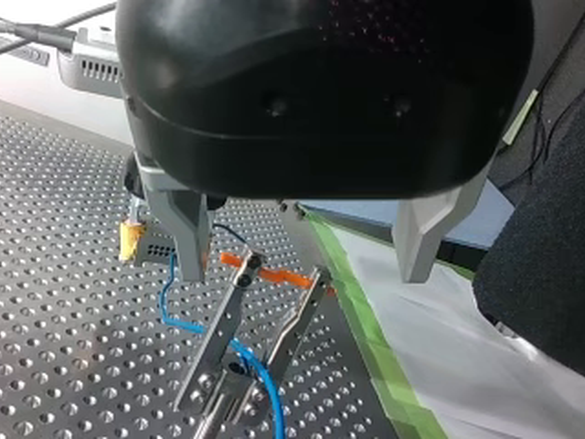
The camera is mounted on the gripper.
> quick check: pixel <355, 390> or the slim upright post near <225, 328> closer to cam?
slim upright post near <225, 328>
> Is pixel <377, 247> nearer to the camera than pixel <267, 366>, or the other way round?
pixel <267, 366>
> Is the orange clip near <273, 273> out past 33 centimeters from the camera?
No
